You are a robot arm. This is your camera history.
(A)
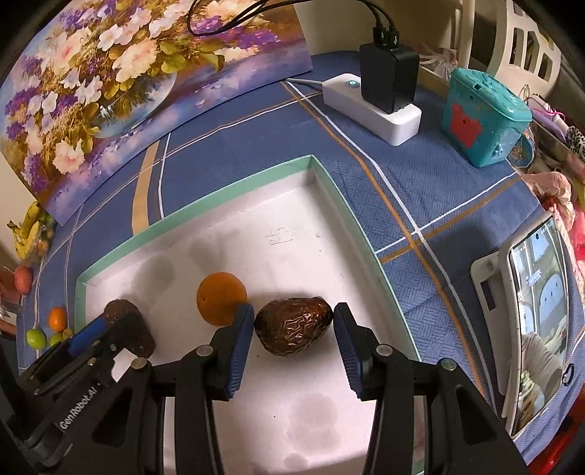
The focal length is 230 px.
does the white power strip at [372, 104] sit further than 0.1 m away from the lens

Yes

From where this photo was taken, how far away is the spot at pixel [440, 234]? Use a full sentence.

In camera coordinates, the spot at pixel [440, 234] has a depth of 0.143 m.

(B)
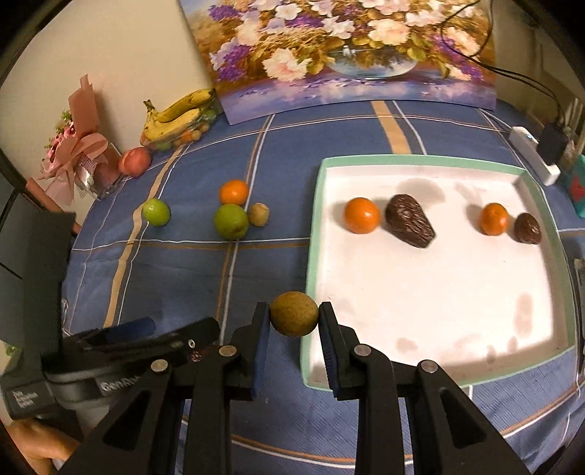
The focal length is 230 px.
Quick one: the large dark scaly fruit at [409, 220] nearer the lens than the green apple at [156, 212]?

Yes

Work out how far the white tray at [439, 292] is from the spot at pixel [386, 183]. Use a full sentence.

distance from the white tray at [439, 292] to the spot at pixel [386, 183] is roughly 0.135 m

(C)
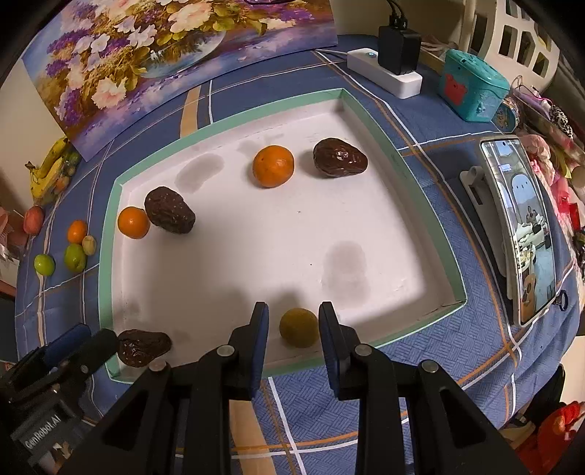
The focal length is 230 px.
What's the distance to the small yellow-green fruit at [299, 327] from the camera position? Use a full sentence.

Looking through the camera, the small yellow-green fruit at [299, 327] is about 0.131 m away.

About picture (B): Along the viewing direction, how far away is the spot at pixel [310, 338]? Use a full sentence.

The z-distance from the camera to the spot at pixel [310, 338] is 0.164 m.

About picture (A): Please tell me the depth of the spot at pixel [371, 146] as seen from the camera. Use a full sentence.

The picture puts the spot at pixel [371, 146] at a depth of 0.189 m.

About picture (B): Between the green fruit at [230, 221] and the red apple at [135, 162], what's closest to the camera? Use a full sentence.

Of the green fruit at [230, 221] and the red apple at [135, 162], the one in front from the camera's view is the green fruit.

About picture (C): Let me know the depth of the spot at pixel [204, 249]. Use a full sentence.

The picture puts the spot at pixel [204, 249] at a depth of 0.182 m.

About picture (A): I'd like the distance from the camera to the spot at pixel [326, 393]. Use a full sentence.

The spot at pixel [326, 393] appears at a camera distance of 0.120 m.

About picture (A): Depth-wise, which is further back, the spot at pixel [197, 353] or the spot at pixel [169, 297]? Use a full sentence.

Of the two, the spot at pixel [197, 353] and the spot at pixel [169, 297], the farther is the spot at pixel [169, 297].

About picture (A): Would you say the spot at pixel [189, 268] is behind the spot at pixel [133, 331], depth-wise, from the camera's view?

Yes

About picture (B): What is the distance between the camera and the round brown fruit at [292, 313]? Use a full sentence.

The round brown fruit at [292, 313] sits 0.109 m from the camera.

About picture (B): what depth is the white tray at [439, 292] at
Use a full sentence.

Along the camera's viewing axis, the white tray at [439, 292] is 0.166 m out.

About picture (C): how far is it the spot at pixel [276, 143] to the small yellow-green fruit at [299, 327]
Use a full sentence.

The estimated distance from the small yellow-green fruit at [299, 327] to the spot at pixel [276, 143] is 0.176 m.

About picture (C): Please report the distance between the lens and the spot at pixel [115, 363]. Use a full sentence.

The range from the camera to the spot at pixel [115, 363] is 0.140 m.

